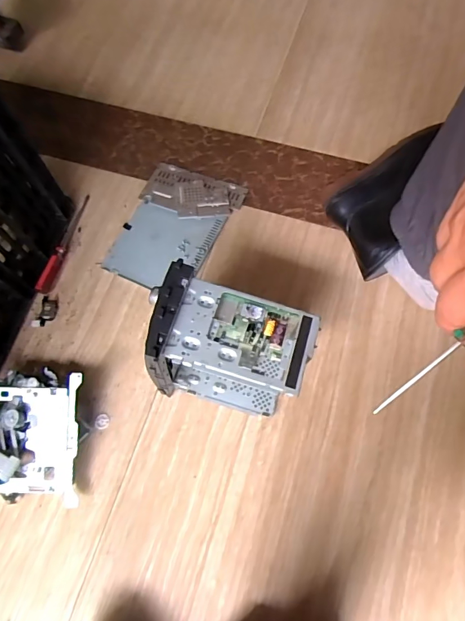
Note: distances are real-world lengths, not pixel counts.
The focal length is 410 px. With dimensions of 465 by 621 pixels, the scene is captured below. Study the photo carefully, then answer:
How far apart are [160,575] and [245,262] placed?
0.471 m

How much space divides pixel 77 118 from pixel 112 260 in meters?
0.331

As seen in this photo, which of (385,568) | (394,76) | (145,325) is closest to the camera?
(385,568)

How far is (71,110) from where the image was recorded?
2.702 feet

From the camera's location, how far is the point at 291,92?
81.5cm

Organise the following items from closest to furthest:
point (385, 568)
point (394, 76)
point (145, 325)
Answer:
point (385, 568)
point (145, 325)
point (394, 76)

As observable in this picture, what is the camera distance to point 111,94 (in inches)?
33.14

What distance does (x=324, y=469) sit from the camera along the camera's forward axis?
0.573m

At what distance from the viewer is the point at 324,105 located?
80.4 centimetres

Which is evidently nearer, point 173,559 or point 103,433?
point 173,559

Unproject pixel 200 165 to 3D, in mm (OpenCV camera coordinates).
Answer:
(-60, -269, 765)

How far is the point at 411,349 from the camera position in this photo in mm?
629

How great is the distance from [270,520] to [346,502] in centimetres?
10.6

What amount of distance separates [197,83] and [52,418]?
701 mm

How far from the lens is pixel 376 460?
57.2 cm

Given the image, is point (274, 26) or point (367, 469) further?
point (274, 26)

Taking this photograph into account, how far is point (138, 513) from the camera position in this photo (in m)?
0.566

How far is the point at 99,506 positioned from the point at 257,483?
0.733 ft

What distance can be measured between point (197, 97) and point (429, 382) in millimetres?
682

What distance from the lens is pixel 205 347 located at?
443 millimetres

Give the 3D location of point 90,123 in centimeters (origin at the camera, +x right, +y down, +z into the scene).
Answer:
(-28.2, -37.0, 81.4)

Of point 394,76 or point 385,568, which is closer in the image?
point 385,568

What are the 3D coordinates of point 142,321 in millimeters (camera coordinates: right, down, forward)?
(-146, 18, 667)
